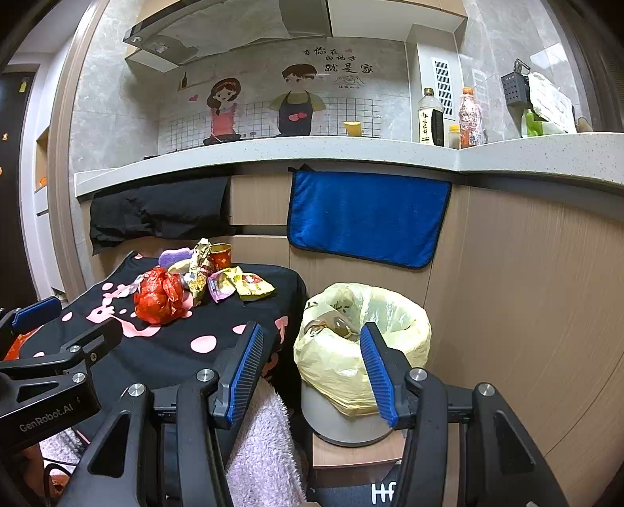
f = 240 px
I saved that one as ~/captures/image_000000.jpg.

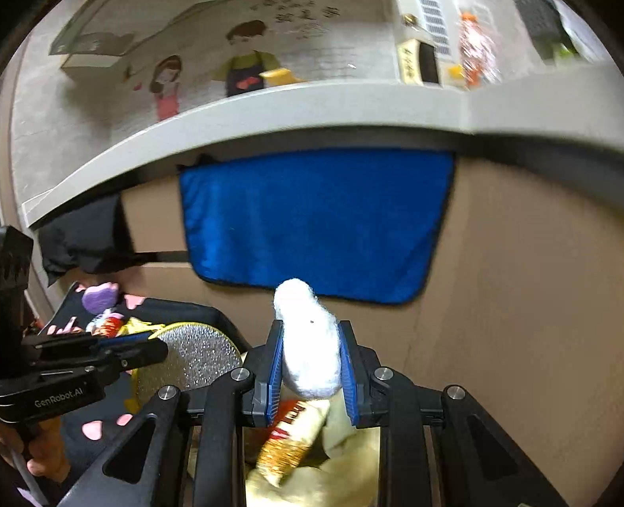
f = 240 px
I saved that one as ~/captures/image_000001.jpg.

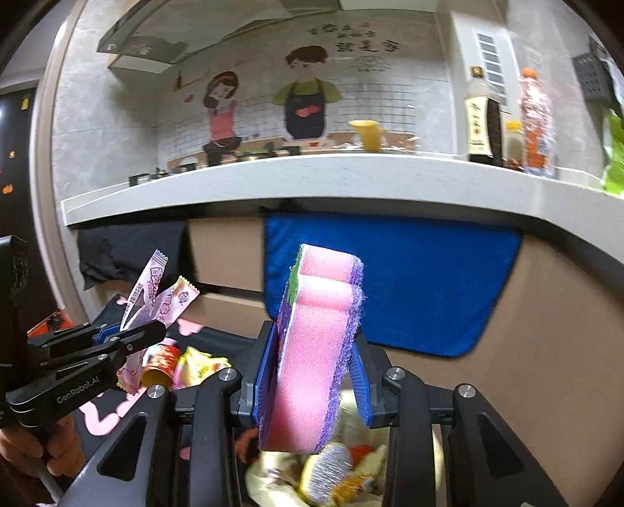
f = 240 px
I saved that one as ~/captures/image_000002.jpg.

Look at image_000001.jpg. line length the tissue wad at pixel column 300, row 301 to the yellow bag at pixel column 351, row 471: 0.179 m
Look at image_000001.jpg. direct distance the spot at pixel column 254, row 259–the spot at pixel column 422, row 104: 0.295 m
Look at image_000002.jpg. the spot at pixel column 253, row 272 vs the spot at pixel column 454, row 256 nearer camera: The spot at pixel column 454, row 256
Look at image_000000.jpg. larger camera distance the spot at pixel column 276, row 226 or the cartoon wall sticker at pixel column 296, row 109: The cartoon wall sticker at pixel column 296, row 109
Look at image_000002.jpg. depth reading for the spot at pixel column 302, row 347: 0.082 m
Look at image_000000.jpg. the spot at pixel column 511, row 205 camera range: 0.292 m
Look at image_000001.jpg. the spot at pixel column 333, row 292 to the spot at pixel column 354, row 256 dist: 0.065 m
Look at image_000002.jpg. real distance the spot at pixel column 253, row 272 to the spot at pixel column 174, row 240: 0.162 m
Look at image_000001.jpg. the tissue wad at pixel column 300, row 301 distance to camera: 0.133 m
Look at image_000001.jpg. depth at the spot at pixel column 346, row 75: 0.655 m
